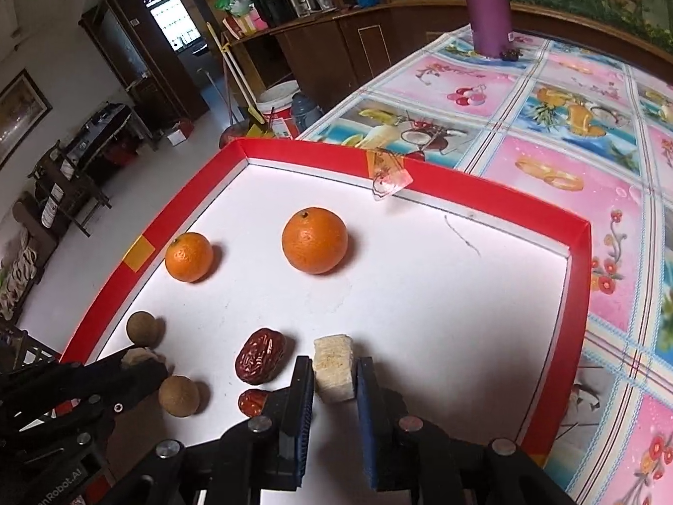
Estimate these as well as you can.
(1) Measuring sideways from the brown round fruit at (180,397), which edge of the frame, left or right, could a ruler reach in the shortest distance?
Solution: left
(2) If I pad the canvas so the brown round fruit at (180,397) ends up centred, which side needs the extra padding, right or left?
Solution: left
